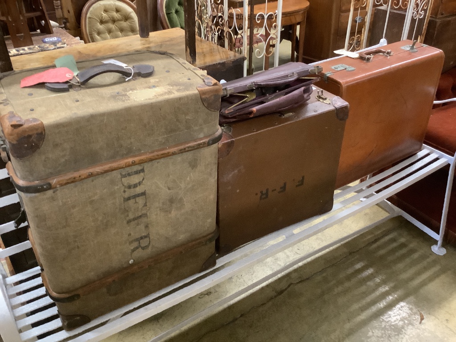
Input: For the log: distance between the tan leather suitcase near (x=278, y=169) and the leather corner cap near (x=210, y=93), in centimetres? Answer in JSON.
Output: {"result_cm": 36}
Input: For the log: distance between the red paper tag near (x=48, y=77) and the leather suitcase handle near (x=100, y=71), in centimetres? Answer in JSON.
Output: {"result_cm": 12}
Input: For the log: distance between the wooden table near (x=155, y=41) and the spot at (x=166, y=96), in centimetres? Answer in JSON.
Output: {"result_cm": 70}
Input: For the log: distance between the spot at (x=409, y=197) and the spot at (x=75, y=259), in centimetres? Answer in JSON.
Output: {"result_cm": 155}
